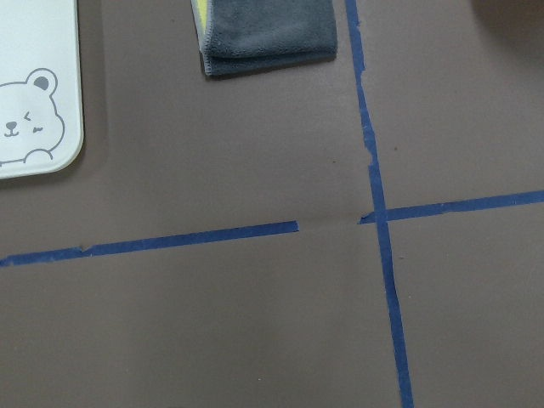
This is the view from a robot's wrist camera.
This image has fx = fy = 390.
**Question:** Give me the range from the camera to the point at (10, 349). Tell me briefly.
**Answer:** 0.348m.

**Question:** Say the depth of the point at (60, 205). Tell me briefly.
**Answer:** Somewhere near 0.360m.

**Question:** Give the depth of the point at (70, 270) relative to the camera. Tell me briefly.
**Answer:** Looks like 0.352m.

